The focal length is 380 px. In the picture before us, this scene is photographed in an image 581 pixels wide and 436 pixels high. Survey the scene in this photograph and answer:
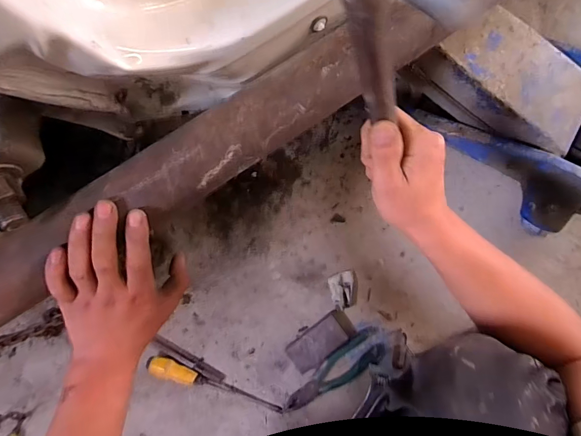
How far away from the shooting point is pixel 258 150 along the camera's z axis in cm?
34.1

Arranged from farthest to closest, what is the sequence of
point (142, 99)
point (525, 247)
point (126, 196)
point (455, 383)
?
point (525, 247) > point (142, 99) > point (126, 196) > point (455, 383)

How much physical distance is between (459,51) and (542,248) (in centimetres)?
39.2

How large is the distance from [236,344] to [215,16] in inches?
22.43

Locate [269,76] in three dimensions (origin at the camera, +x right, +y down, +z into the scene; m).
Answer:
(-0.018, -0.125, 0.336)

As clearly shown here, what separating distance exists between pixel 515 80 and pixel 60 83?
54.8 centimetres

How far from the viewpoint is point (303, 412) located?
2.243 feet

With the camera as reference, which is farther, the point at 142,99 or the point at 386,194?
the point at 142,99

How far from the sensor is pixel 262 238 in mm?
725

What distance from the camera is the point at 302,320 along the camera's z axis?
0.696m

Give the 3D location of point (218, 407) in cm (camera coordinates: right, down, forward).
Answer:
(-13.1, 35.0, 70.6)

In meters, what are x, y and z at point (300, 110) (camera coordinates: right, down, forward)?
(0.009, -0.095, 0.335)

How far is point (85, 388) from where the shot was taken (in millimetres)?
354

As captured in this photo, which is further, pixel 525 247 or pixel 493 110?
pixel 525 247

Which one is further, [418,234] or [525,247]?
[525,247]

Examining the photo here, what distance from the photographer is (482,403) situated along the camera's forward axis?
26.3 cm

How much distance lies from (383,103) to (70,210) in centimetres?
26.3

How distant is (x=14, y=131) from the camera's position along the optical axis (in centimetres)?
30.4

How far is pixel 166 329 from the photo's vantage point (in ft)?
2.367

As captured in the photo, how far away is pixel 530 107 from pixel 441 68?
0.473 ft

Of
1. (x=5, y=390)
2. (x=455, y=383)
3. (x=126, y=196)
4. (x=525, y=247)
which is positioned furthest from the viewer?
(x=5, y=390)

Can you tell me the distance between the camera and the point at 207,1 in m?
0.295

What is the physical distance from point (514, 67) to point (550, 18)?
32.6 centimetres
